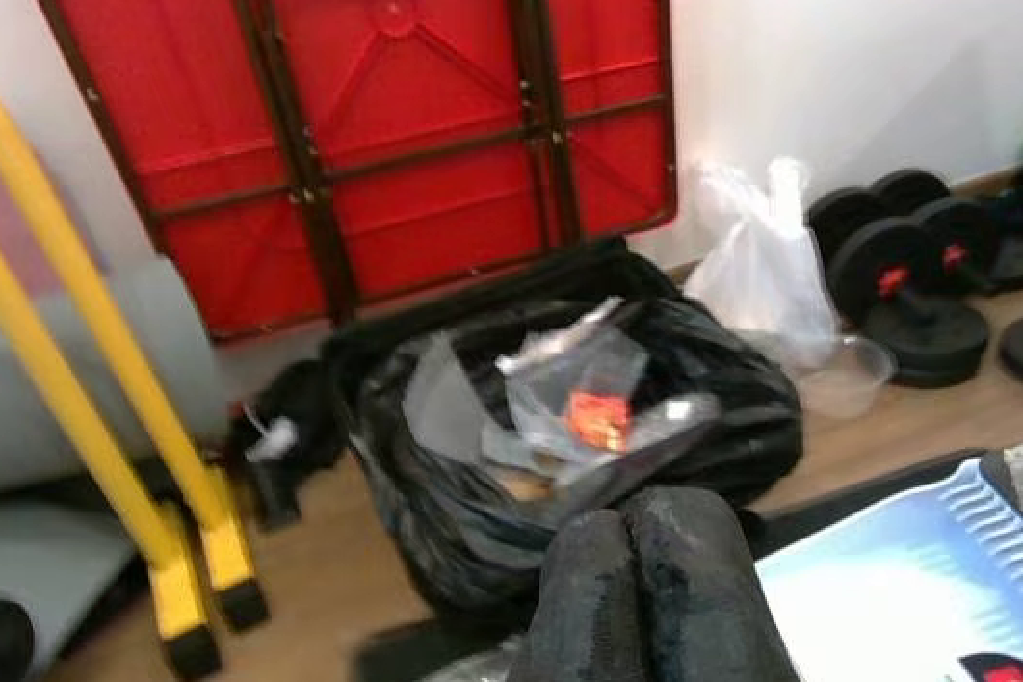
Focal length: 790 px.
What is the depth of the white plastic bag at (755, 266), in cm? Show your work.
Real size ≈ 21.6 cm
Opposite edges: (688, 281), (817, 254)
Size in pixels = √((817 − 688)² + (281 − 254)²) = 132 px
Depth = focal length × real size / size in pixels = 790 × 21.6 / 132 = 129.3 cm
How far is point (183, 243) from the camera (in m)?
1.14
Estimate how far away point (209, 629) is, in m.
0.98
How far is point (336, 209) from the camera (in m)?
1.18
